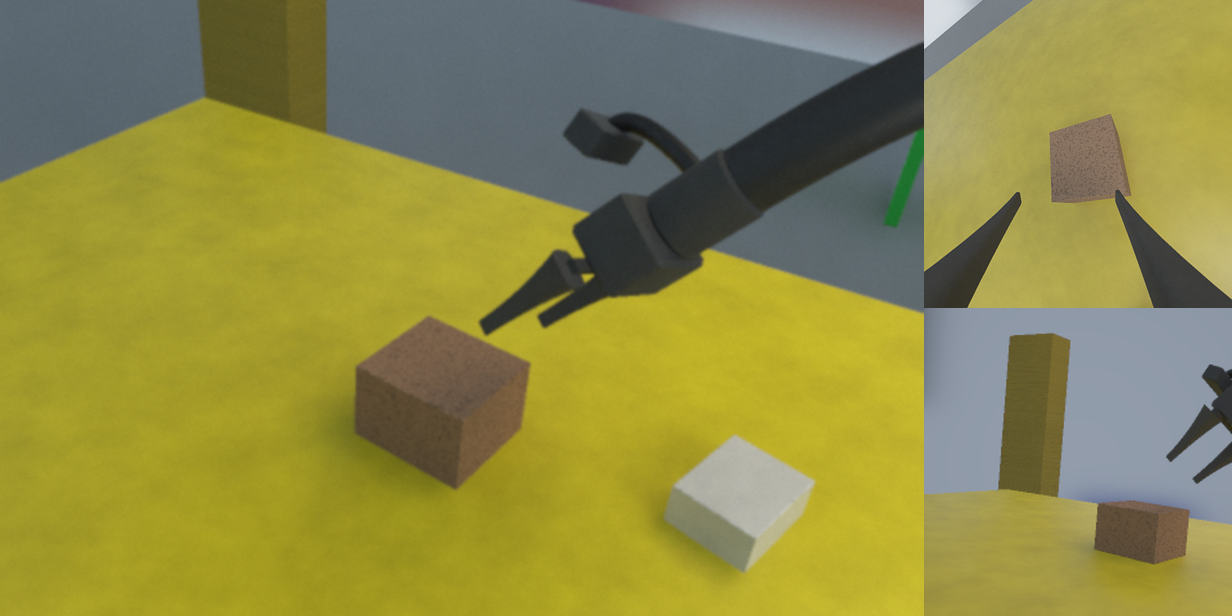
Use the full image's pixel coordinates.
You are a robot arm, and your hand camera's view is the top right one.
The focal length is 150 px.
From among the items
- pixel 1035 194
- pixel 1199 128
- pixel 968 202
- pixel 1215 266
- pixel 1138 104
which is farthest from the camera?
pixel 968 202

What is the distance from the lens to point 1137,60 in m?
0.30

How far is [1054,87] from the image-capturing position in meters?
0.37

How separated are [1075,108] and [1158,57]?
0.589 feet

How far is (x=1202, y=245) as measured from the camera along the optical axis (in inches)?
7.35

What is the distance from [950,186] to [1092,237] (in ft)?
1.31

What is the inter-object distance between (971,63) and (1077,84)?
1.625 feet

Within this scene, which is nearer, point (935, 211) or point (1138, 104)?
point (1138, 104)

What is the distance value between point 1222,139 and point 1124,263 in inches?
8.50

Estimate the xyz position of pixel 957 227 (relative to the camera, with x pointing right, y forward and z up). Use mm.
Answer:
(-276, 354, -167)

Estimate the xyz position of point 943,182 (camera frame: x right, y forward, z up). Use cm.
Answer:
(-37.1, 42.5, -7.9)

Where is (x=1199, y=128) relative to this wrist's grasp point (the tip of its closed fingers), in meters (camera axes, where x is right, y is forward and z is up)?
(0.185, 0.093, 0.073)

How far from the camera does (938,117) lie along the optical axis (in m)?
0.55

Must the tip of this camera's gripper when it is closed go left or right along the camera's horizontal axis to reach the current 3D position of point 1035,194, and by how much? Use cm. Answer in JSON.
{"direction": "left", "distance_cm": 7.4}

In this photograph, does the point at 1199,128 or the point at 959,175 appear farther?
the point at 959,175

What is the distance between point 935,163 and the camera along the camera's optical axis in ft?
1.54

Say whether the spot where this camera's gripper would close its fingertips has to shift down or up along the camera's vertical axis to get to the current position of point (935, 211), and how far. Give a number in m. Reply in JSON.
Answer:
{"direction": "down", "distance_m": 0.114}

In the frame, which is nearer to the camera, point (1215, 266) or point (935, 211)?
point (1215, 266)

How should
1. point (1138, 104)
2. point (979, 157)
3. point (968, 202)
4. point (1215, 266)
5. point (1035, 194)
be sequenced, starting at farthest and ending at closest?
point (979, 157)
point (968, 202)
point (1035, 194)
point (1138, 104)
point (1215, 266)

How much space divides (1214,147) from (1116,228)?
0.580ft

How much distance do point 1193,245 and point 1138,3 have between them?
1.560ft

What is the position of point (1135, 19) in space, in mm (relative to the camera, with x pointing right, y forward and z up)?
(124, 334, 290)

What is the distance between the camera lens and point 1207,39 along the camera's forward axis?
260 mm

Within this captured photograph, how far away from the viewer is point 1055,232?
10.28 inches

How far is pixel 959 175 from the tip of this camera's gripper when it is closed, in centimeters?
41.2

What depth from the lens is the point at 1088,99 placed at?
318mm

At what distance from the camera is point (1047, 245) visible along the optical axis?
0.26 meters
